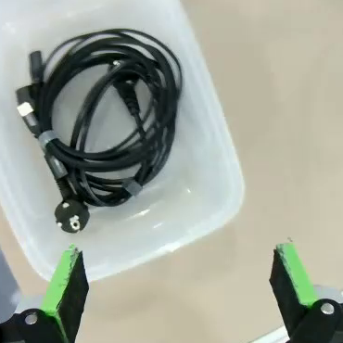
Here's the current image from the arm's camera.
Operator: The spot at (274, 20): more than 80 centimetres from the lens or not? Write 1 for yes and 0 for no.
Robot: 0
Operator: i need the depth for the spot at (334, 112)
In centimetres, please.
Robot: 44.0 centimetres or so.
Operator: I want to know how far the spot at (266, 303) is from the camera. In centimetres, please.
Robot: About 43.3 centimetres from the camera.
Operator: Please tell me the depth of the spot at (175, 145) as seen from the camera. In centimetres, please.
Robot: 40.1 centimetres, roughly.
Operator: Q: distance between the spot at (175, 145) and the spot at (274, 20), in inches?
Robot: Approximately 8.9 inches.
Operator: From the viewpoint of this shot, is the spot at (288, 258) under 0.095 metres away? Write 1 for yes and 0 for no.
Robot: 0
